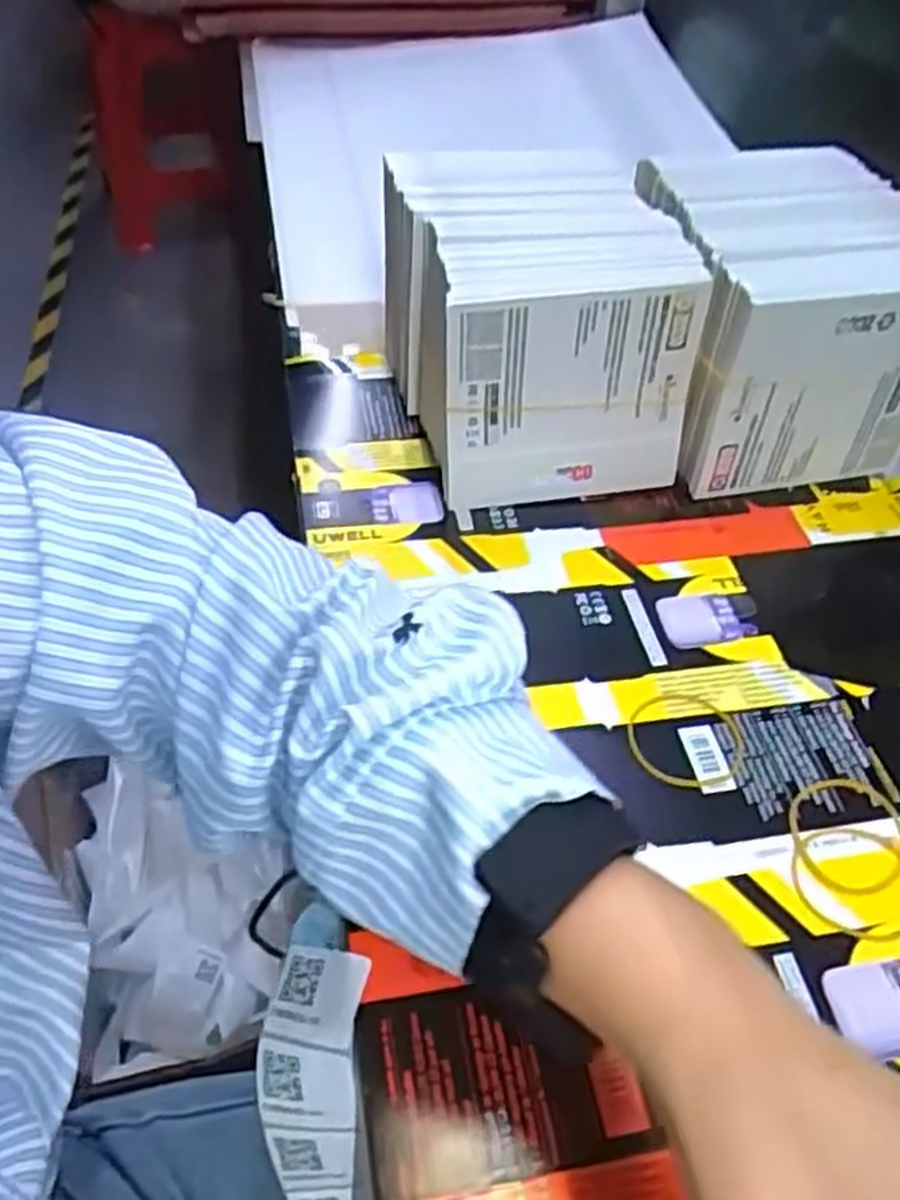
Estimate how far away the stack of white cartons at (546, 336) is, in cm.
47.4
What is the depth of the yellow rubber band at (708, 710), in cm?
37.8
